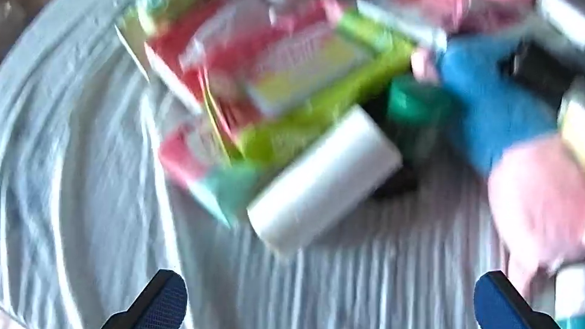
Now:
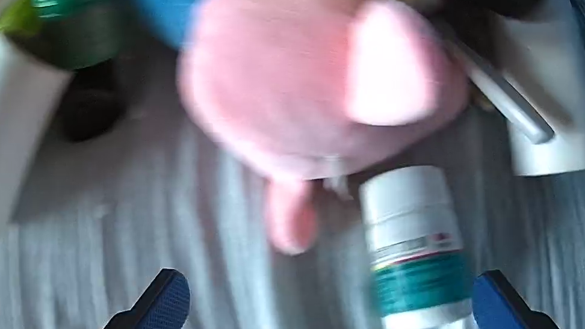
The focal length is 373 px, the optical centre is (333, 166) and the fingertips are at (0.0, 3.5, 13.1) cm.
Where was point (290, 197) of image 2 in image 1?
[528, 272]
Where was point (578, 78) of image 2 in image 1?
out of view
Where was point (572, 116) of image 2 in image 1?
out of view
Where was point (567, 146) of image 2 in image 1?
out of view
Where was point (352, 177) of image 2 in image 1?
[559, 266]
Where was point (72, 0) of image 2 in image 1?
[426, 116]
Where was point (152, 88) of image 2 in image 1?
[433, 176]
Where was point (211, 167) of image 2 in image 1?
[474, 241]
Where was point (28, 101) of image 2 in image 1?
[378, 173]
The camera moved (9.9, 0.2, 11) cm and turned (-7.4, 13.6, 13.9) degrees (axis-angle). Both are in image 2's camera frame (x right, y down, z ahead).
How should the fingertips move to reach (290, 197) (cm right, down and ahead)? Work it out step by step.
Match in image 1: (528, 272)
Lens distortion: too large to triangulate
Estimated depth ≈ 13.9 cm
Right of the camera = (x - centre x) × depth / focal length = (290 - 333) × 13.9 / 373 = -1.6 cm
Down from the camera = (y - centre y) × depth / focal length = (197 - 166) × 13.9 / 373 = 1.2 cm
Offset = (right, down, depth) - fingertips = (-1.6, 1.2, 13.9) - (0.0, 3.5, 13.1) = (-1.6, -2.3, 0.8) cm
If I closed now, would that point be between the fingertips? no
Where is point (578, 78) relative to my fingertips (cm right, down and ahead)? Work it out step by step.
Match in image 1: out of view, so can't triangulate
Estimated depth ≈ 13.6 cm
Right of the camera ≈ 10.9 cm
Down from the camera ≈ -3.9 cm
Offset = (right, down, depth) - fingertips = (10.9, -3.9, 13.6) - (0.0, 3.5, 13.1) = (10.9, -7.4, 0.5) cm
If I closed now, would that point be between the fingertips? no
